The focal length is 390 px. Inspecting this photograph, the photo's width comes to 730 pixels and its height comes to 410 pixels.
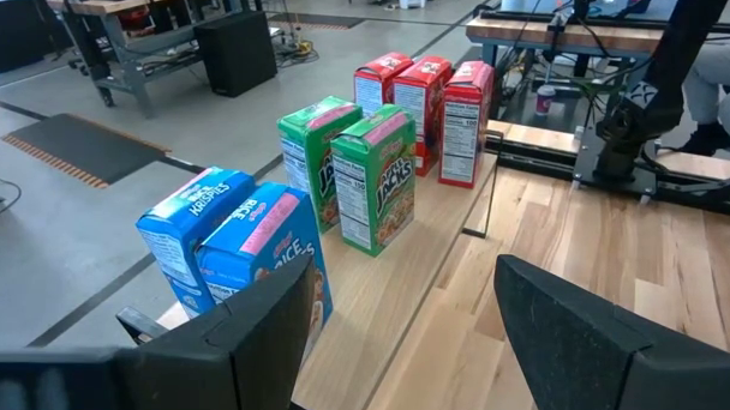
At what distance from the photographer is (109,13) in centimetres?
274.2

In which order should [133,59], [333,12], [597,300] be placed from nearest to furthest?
[597,300], [133,59], [333,12]

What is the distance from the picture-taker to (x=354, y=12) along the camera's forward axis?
218.79 inches

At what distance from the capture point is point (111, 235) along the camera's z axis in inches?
79.84

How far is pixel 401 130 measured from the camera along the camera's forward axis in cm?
33.9

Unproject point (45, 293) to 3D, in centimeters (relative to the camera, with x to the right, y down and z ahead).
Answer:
(-141.3, 39.0, 173.4)

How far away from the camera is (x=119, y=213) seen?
2178mm

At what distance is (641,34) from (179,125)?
2.98m

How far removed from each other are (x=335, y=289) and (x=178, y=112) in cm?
338.2

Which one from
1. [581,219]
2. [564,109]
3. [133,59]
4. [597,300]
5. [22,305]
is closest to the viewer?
[597,300]

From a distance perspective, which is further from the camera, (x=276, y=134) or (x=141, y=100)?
(x=141, y=100)

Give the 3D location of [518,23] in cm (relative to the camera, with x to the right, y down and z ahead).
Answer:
(66.7, -79.2, 166.5)

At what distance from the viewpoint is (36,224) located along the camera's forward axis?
214.7 centimetres

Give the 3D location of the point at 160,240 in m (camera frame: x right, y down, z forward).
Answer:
(-0.129, 0.022, 0.247)

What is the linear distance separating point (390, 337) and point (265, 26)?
3.73m

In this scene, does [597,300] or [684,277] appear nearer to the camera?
[597,300]

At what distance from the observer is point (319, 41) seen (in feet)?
15.12

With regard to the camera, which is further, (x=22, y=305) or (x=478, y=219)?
(x=22, y=305)

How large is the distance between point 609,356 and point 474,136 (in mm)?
373

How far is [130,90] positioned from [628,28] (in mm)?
3379

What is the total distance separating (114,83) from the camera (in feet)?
10.59

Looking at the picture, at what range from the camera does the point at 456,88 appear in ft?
1.28

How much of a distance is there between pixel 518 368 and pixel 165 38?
140.84 inches
